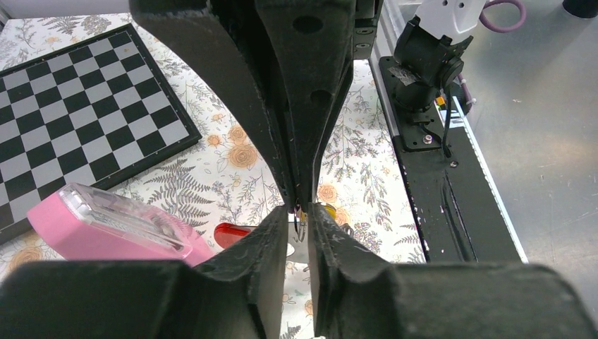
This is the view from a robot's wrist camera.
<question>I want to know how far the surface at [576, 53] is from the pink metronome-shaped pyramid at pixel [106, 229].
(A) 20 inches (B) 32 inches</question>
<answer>(B)</answer>
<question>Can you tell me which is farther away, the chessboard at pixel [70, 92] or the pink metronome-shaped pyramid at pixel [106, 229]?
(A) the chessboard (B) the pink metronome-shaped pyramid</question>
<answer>(A)</answer>
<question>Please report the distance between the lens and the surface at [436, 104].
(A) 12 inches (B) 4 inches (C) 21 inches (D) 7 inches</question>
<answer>(C)</answer>
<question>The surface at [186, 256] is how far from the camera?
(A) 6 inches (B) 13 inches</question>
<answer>(B)</answer>
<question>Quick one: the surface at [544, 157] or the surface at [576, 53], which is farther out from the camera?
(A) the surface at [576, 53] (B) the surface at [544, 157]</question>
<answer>(A)</answer>
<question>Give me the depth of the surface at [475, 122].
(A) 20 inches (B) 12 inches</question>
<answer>(A)</answer>
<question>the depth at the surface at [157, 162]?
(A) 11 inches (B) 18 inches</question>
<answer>(B)</answer>
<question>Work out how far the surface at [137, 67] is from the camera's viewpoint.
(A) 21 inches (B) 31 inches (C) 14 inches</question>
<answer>(A)</answer>
